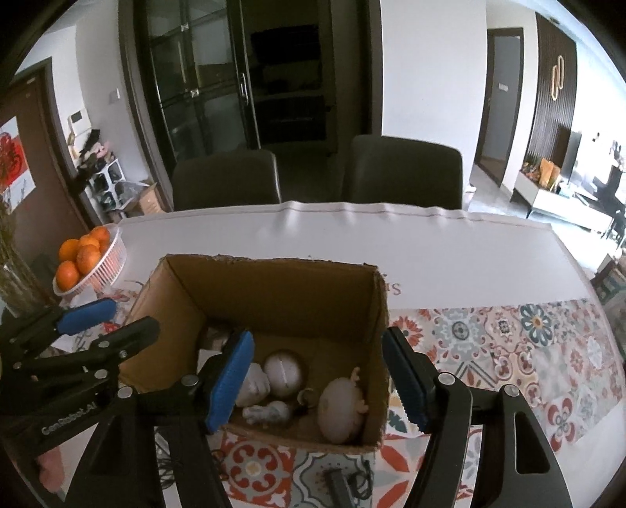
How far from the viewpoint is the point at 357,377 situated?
0.21 metres

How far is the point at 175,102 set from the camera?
1085mm

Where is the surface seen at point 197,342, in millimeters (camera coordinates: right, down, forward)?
(-166, 102, 296)

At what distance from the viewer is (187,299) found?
0.28 metres

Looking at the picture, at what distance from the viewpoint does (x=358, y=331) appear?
28.1 cm

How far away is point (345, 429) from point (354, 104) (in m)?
1.53

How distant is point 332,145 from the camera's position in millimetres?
1432

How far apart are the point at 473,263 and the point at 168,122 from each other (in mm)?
1825

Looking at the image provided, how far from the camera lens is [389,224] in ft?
1.62

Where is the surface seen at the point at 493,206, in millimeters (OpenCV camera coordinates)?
(1769, -627, 1879)

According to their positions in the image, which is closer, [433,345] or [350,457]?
[350,457]

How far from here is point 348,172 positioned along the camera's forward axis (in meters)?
0.70

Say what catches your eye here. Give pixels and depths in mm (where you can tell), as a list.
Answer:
- white robot figurine (258, 394): 234 mm
- patterned runner (528, 352)

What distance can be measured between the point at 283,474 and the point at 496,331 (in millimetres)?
364

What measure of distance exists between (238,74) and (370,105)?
2.525 feet

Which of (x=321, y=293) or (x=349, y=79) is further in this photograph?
(x=349, y=79)

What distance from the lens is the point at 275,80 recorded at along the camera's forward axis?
3.710 feet

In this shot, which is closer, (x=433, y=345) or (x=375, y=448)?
(x=375, y=448)
